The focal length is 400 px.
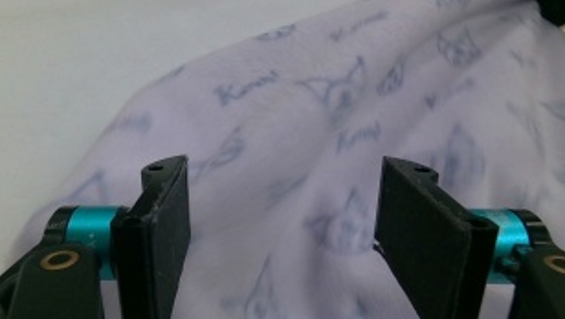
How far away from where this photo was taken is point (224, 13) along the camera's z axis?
255 millimetres

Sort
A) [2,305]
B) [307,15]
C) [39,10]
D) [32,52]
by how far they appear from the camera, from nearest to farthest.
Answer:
[2,305], [32,52], [39,10], [307,15]

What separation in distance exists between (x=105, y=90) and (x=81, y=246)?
137mm

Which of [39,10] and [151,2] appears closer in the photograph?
[39,10]

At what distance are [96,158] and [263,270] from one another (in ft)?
0.246

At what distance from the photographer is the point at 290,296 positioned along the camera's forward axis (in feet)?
0.389

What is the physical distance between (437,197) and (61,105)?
16.2 cm

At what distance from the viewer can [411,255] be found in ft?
0.275

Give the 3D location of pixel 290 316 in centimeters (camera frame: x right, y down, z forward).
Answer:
(0.2, 4.5, 11.3)

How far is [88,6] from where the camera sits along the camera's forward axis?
0.733ft

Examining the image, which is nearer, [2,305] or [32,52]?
[2,305]

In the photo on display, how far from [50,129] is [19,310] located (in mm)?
132

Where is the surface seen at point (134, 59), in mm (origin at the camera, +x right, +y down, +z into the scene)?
(-78, -53, 204)

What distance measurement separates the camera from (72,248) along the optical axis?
65 millimetres

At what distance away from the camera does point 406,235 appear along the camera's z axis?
86mm

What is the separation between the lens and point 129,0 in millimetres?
237

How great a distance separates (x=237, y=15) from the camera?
0.843 feet
